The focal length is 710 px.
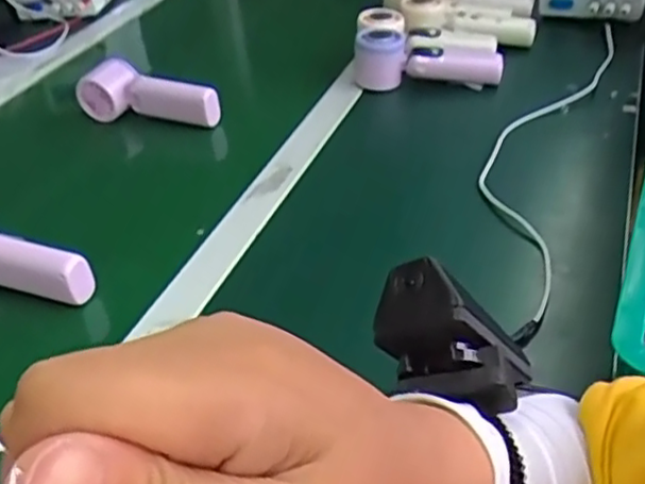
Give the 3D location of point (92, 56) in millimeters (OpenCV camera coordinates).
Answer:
(-365, -294, 1150)

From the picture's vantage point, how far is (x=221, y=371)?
0.14m

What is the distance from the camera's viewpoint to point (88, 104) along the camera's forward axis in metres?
0.85

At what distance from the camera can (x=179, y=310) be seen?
27.83 inches

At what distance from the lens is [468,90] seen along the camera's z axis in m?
0.83

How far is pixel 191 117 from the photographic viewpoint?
0.81m

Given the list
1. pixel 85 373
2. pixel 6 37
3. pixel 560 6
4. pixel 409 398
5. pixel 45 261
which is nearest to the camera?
pixel 85 373

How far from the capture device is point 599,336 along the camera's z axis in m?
0.48

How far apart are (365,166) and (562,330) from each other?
1.067 feet

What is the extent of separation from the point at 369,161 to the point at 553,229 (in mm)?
239

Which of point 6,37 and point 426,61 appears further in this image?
point 6,37

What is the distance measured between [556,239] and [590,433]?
11.98 inches

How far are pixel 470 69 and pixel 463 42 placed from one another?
49 millimetres

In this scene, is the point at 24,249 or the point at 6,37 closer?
the point at 24,249

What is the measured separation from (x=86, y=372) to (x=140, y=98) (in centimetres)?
74.3

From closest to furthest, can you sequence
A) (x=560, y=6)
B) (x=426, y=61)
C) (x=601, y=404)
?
(x=601, y=404) < (x=426, y=61) < (x=560, y=6)

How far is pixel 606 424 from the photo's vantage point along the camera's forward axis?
0.948 ft

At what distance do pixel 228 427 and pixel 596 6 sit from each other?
873mm

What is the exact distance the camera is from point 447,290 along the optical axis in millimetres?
226

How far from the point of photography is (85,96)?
83.9cm

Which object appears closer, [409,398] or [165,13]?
[409,398]

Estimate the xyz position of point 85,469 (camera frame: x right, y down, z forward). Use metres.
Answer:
(-0.039, 0.038, 0.119)

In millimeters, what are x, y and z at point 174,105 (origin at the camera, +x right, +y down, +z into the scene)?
(-167, -154, 813)
